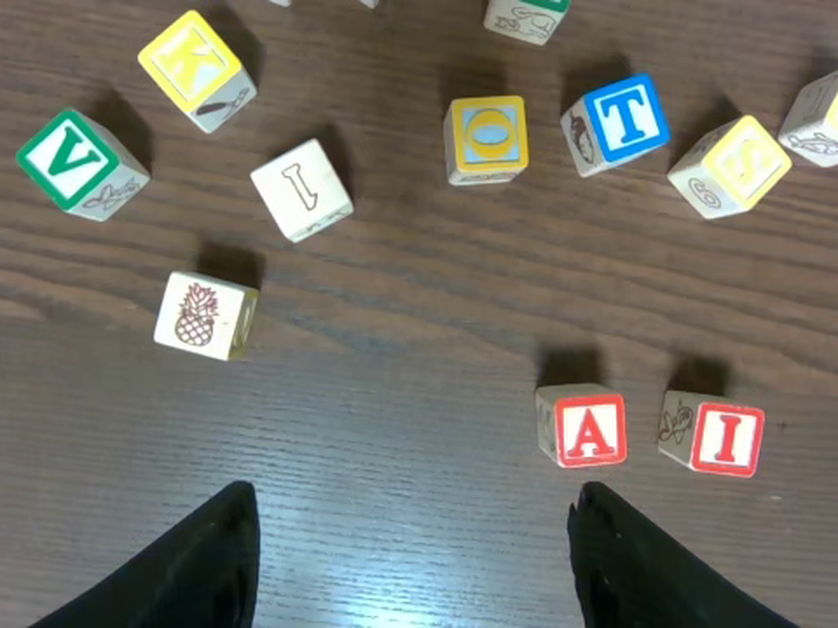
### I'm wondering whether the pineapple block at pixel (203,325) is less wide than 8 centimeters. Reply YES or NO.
YES.

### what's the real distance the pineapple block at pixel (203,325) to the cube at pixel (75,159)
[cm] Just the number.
8.1

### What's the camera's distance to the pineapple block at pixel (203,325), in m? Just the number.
0.225

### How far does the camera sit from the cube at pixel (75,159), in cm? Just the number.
21.9

